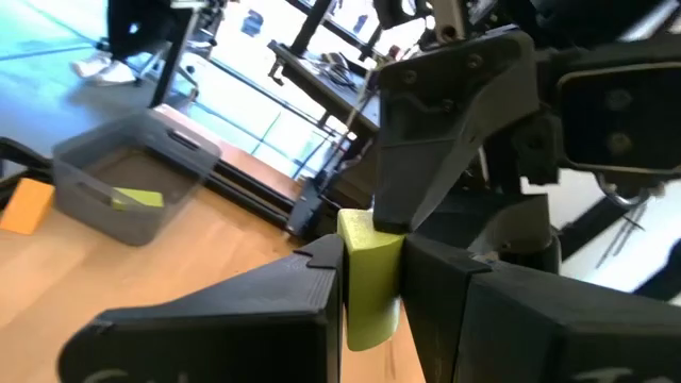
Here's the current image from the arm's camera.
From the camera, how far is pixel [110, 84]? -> roughly 2.13 meters
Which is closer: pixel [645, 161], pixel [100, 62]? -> pixel [645, 161]
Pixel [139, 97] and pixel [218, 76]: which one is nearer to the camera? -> pixel [139, 97]
